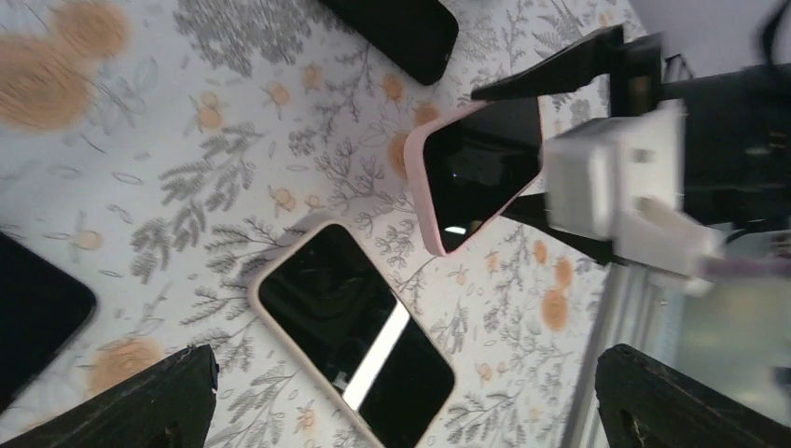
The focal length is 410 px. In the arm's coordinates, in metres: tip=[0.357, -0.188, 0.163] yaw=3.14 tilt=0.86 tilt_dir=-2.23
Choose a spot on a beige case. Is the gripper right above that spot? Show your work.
Beige case: at (354, 345)
Where the gripper would land: (240, 336)
Gap right in the picture ≈ 0.064 m
Gap up in the picture ≈ -0.008 m
Picture right, in the arm's axes = (cos(yaw), sin(yaw)) = (cos(3.14), sin(3.14)) = (-1.000, 0.002)
Picture up, in the arm's axes = (-sin(yaw), cos(yaw)) = (-0.002, -1.000)
Move = gap right · picture right + gap up · picture up = 0.064 · (-1.000, 0.002) + (-0.008) · (-0.002, -1.000) = (-0.064, 0.008) m
Goal = tip + move = (0.357, -0.188) + (-0.064, 0.008) = (0.293, -0.180) m
Distance to move = √((-0.064)² + 0.008²) = 0.064 m
Lined up (within 0.02 m)? 0.064 ≥ 0.02, so no
